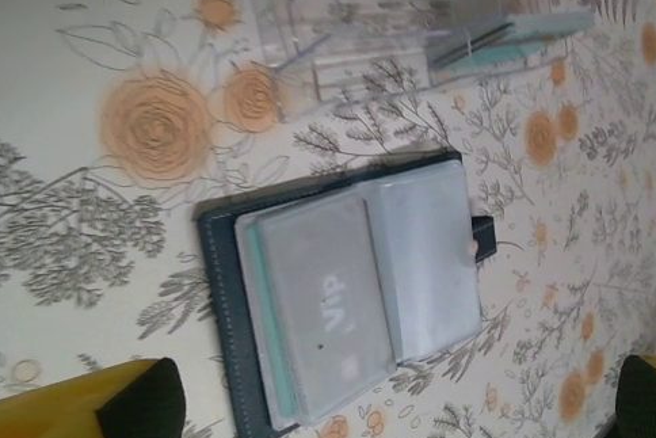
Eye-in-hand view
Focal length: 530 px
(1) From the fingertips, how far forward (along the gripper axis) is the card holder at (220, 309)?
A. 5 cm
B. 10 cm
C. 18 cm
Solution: B.
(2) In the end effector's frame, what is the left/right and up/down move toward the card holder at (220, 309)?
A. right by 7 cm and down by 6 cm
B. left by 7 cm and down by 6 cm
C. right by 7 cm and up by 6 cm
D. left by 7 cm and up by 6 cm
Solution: B.
